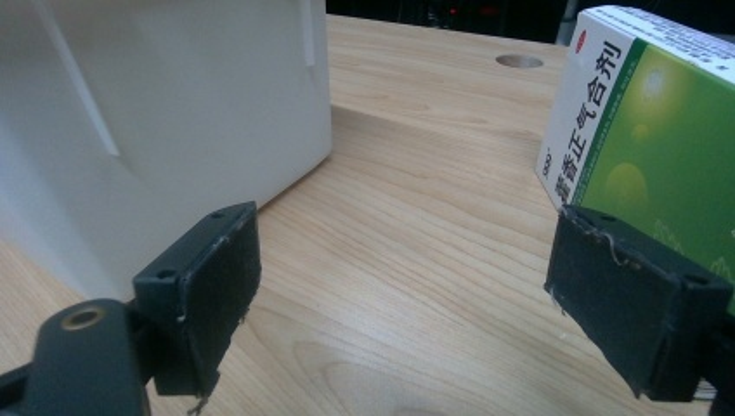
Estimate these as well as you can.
Determine whether the box wall at <163, 111> is located at a distance greater than 300 millimeters from the camera.
no
Distance of the carton at <659, 130> from the lens? No need to be exact.
128 millimeters
please estimate depth for point <227, 89>
No need to be exact.
158 millimeters
Point <234, 305> — depth? No need to be exact.
83 millimeters
Distance from camera to point <47, 30>: does it exceed 300 millimeters?
no
